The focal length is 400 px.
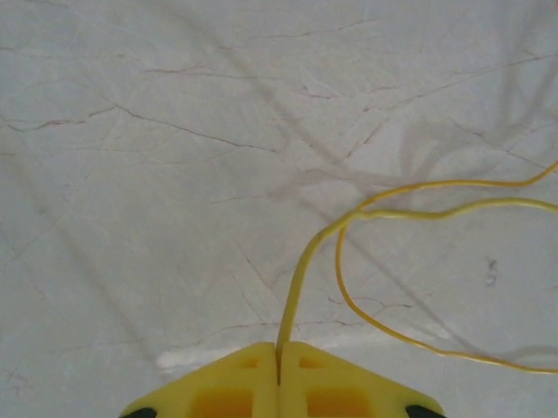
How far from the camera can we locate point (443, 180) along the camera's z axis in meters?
0.160

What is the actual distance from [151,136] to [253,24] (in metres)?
0.055

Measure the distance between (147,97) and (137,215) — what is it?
42 millimetres

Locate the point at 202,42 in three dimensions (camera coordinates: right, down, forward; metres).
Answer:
(-0.027, -0.059, 0.142)

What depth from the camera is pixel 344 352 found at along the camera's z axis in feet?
0.525

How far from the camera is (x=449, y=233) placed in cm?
16.3

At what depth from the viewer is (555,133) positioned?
0.167 meters

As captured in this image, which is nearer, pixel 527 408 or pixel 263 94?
pixel 263 94

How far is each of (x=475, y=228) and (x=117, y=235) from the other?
14.2cm

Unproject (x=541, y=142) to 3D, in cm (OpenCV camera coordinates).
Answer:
(11.0, -2.8, 16.6)

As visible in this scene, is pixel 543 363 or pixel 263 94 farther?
pixel 543 363

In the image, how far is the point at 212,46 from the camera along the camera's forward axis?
5.60 inches

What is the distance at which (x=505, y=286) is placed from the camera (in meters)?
0.169

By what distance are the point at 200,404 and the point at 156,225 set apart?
0.282 feet

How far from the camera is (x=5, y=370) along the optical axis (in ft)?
0.460

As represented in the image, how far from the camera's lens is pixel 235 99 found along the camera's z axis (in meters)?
0.145

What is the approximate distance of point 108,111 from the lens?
0.455ft

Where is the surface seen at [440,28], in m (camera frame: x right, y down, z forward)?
(0.063, -0.070, 0.155)

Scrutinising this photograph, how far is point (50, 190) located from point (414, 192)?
0.136 m

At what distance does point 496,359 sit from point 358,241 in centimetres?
8.4

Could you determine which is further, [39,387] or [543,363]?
[543,363]
